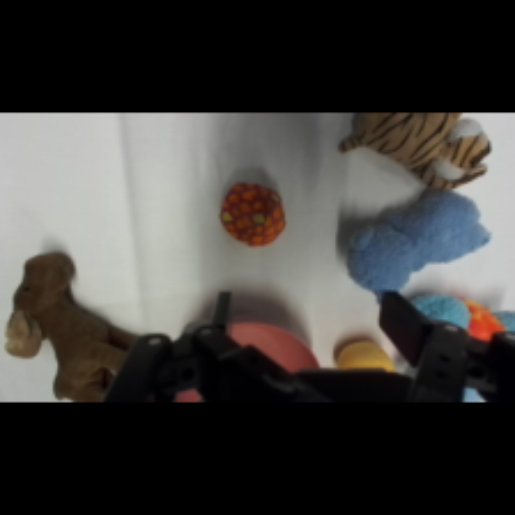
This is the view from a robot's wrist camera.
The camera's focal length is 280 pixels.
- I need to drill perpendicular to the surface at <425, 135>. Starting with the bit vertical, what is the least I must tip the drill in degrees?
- ~9 deg
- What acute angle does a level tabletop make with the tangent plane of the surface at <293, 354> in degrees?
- ~49 deg
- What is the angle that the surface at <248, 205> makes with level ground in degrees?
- ~27 deg
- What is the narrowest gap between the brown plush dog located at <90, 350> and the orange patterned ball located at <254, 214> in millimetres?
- ~180 mm
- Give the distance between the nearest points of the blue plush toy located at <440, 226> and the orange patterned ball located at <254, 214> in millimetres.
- ~68 mm
